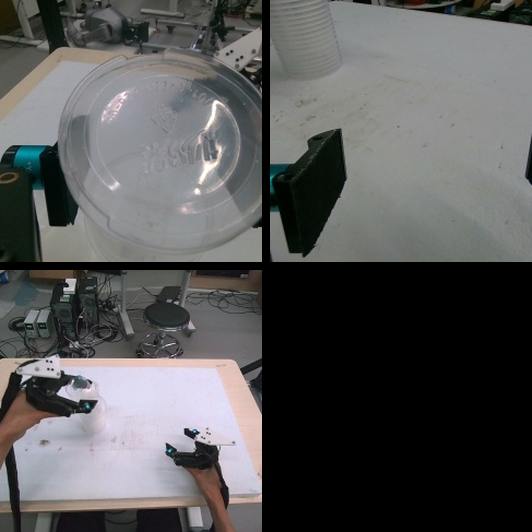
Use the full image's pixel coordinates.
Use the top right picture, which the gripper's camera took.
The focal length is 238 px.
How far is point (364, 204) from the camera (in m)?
0.14
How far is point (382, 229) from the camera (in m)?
0.13
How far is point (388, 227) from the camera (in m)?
0.13
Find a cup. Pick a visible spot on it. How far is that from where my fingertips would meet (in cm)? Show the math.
Where the fingertips would meet: pixel (429, 149), depth ≈ 11.2 cm
Cup: pixel (302, 37), depth ≈ 24.4 cm
Forward = object depth - fingertip depth = 24.4 - 11.2 = 13.2 cm
Right of the fingertips ≈ -12.1 cm
Down from the fingertips ≈ -10.6 cm
Total distance = √(forward² + right² + down²) = √(13.2² + (-12.1)² + (-10.6)²) = 20.8 cm
